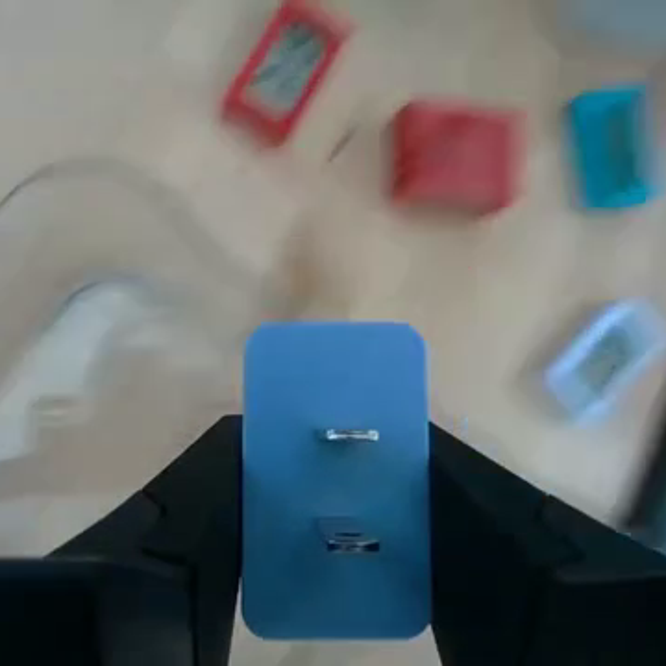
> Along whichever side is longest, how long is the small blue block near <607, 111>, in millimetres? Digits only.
65
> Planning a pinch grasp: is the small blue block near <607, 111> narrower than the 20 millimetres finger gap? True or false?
False
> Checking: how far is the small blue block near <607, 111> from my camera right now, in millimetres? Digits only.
322
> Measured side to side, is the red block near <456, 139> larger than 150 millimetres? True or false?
False
